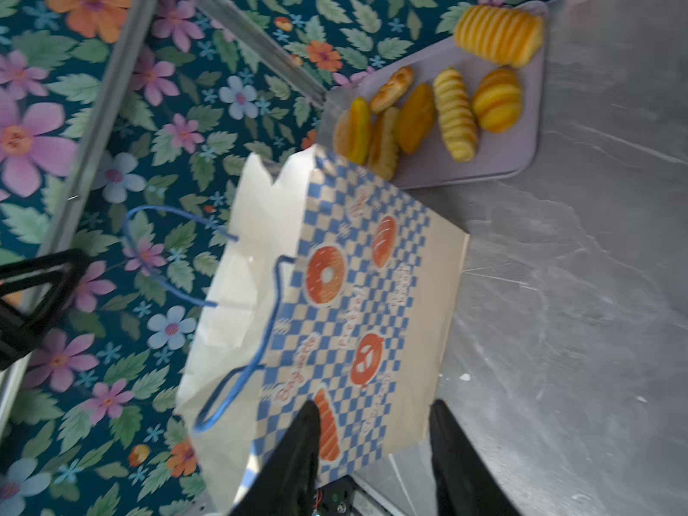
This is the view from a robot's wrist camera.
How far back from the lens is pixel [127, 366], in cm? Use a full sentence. The estimated depth of pixel [127, 366] from the camera is 61.6 centimetres.
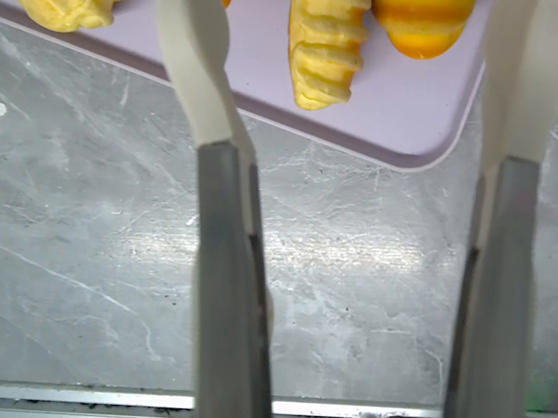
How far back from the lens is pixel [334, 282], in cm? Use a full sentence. The estimated depth of pixel [334, 282] from the camera is 31.5 centimetres.
